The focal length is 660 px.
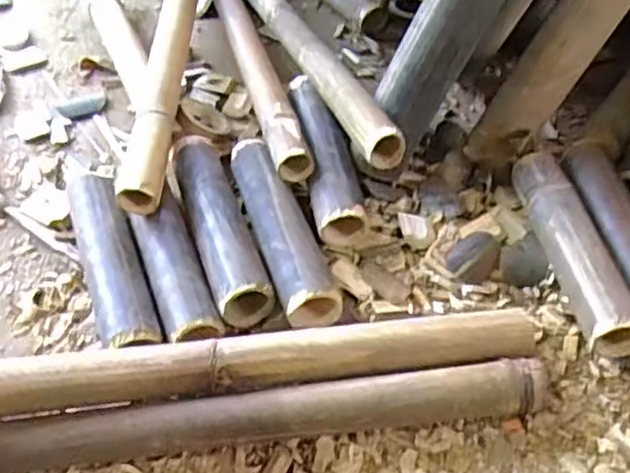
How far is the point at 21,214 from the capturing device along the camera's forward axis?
0.800 metres

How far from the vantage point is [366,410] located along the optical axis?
0.581 metres

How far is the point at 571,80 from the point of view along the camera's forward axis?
0.784m

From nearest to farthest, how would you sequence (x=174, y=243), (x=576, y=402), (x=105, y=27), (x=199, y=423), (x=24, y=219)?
(x=199, y=423)
(x=576, y=402)
(x=174, y=243)
(x=24, y=219)
(x=105, y=27)

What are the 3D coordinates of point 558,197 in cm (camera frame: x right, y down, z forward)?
(26.8, -4.3, 71.8)

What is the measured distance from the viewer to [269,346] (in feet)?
1.990

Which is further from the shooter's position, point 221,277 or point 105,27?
point 105,27

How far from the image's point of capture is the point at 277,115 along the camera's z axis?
79.4 centimetres

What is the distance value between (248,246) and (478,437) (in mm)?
296

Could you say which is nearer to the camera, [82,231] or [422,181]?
[82,231]

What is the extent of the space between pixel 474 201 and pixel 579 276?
0.172 metres

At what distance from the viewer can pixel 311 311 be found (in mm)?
676

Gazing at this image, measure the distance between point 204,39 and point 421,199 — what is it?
0.475 metres

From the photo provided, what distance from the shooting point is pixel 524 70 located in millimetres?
785

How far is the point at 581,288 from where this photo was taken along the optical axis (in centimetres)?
65.0

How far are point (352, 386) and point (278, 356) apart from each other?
2.87 inches

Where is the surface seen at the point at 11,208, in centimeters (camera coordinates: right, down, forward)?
(-36.6, -3.4, 80.4)

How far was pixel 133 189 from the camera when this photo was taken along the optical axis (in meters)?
0.698

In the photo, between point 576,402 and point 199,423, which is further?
point 576,402

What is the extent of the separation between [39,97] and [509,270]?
0.687m

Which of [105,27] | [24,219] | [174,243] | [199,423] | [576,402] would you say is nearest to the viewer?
[199,423]

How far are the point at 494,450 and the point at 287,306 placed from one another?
0.788ft

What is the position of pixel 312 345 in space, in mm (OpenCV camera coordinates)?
(-2, 100, 605)
